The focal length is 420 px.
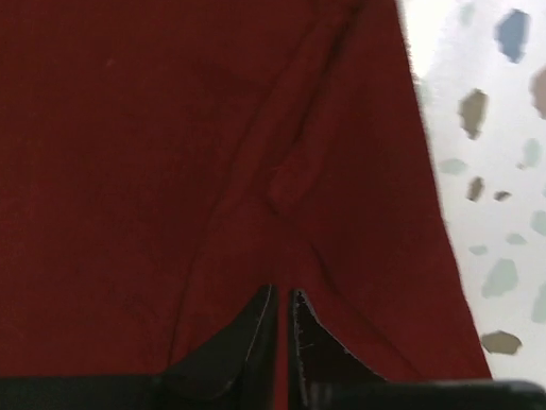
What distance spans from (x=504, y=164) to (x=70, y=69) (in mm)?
175

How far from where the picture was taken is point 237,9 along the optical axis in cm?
15.3

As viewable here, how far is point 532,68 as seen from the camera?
0.159 meters

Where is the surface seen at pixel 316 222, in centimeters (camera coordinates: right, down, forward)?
(1.8, 0.7, 17.1)

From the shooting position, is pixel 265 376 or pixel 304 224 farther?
pixel 304 224

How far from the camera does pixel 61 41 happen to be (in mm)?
159

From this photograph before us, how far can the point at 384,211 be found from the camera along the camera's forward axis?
0.557 feet

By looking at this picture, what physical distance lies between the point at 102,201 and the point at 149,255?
2.8cm

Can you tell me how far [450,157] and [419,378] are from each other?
0.104 meters

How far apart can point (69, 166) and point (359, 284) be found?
0.127 metres

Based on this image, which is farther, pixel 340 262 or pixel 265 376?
pixel 340 262

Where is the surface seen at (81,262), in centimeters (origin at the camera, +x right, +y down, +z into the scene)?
(-7.9, 2.4, 17.7)

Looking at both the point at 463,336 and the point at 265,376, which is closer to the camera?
the point at 265,376

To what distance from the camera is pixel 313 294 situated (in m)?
0.179

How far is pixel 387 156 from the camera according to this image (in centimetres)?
16.5

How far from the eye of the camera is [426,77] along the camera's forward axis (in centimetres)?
16.1

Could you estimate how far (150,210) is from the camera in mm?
172

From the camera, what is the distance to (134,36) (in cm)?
15.7

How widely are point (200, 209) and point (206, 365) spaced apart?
98 millimetres

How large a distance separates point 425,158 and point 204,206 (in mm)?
92

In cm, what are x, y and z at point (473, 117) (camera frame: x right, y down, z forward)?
(8.1, -3.6, 16.4)
